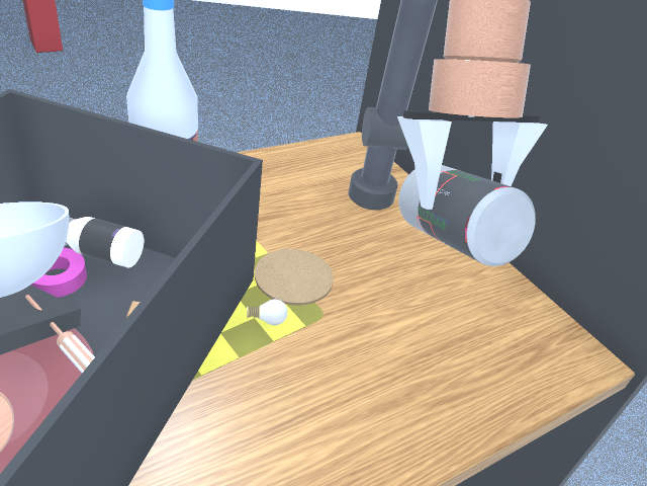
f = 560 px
<question>Depth to the bottle seen at (x=105, y=241), please. In cm, please. Answer in JSON.</question>
<answer>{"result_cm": 62.0}</answer>
<question>how far away is the can seen at (x=472, y=216) from the camera in this shot
In cm, please. Answer in JSON.</question>
<answer>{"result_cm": 43.9}</answer>
<question>The bottle seen at (x=105, y=241) from the can seen at (x=472, y=216), distance (cm)? Answer in JSON.</question>
<answer>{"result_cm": 40.0}</answer>
<question>Checking: how far is the coaster seen at (x=293, y=276) from my camera right now (cm)? Answer in JSON.</question>
<answer>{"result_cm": 69.5}</answer>
